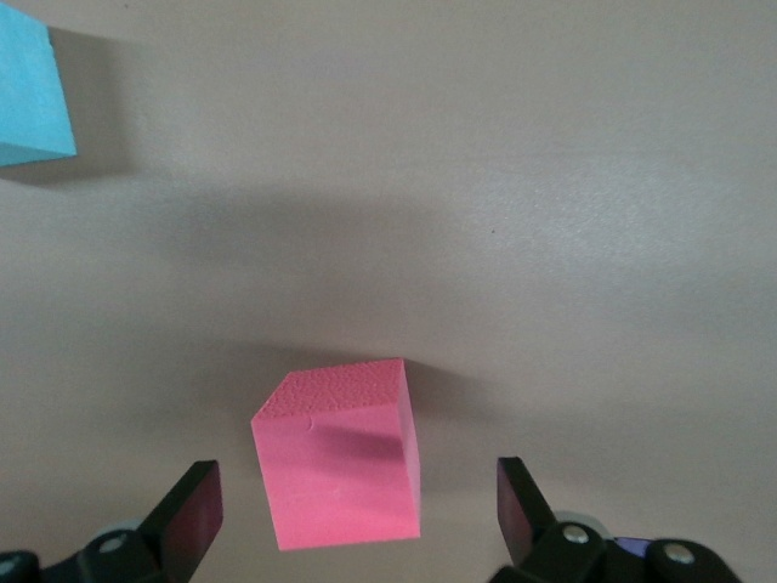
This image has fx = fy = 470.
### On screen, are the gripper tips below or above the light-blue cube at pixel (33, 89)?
Below

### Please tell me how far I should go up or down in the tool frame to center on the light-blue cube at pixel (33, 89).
14.5 cm up

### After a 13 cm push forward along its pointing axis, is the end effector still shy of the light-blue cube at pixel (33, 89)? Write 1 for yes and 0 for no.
0

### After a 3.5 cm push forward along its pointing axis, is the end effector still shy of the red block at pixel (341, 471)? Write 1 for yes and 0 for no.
0

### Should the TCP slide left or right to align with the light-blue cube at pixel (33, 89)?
Left

